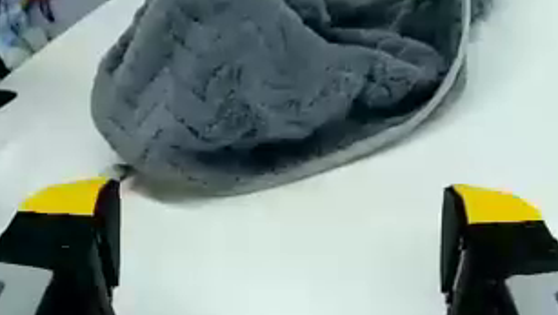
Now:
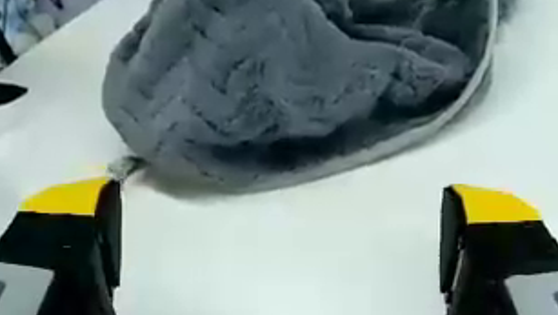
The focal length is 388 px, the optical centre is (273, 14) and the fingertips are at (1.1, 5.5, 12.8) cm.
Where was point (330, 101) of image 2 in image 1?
[306, 104]
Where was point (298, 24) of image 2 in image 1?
[275, 31]
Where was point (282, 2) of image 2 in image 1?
[258, 10]
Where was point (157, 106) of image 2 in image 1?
[142, 115]
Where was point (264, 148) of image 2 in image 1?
[246, 152]
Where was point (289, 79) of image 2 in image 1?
[266, 84]
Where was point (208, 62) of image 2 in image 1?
[188, 71]
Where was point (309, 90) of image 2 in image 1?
[286, 94]
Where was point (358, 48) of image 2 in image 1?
[335, 51]
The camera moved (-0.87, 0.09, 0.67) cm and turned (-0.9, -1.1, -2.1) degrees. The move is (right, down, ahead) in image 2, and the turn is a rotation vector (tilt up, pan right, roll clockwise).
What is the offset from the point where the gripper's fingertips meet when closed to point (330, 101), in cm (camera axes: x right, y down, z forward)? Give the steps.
Match in image 1: (306, 104)
Lens distortion: small
Corrected for the turn = (306, 104) rotated by (0.9, 1.1, 2.1) degrees = (310, 99)
Shift in x = 310 - 330 = -20 px
Pixels from centre = 310 - 273 = 37 px
Depth = (focal length * move right - pixels from centre * move ahead) / shift = (388 * (-0.87) - 37 * 0.67) / (-20) = (-337.56 - 24.79) / (-20) = -362.35 / (-20) = 18.1 cm
Right of the camera ~ 2.8 cm
Down from the camera ~ 4.2 cm
From the fingertips = (right, down, depth) - fingertips = (2.8, 4.2, 18.1) - (1.1, 5.5, 12.8) = (1.7, -1.3, 5.3) cm
Between the fingers? no
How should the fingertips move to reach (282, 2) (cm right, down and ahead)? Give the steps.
Match in image 1: (258, 10)
Lens distortion: small
Corrected for the turn = (258, 10) rotated by (0.9, 1.1, 2.1) degrees = (266, 3)
Shift in x = 266 - 282 = -16 px
Pixels from centre = 266 - 273 = -7 px
Depth = (focal length * move right - pixels from centre * move ahead) / shift = (388 * (-0.87) - (-7) * 0.67) / (-16) = (-337.56 - (-4.69)) / (-16) = -332.87 / (-16) = 20.8 cm
Right of the camera = (x - centre x) * depth / focal length = (282 - 273) * 20.8 / 388 = 0.5 cm
Down from the camera = (y - centre y) * depth / focal length = (2 - 14) * 20.8 / 388 = -0.6 cm
From the fingertips = (right, down, depth) - fingertips = (0.5, -0.6, 20.8) - (1.1, 5.5, 12.8) = (-0.6, -6.1, 8.0) cm
Between the fingers? no
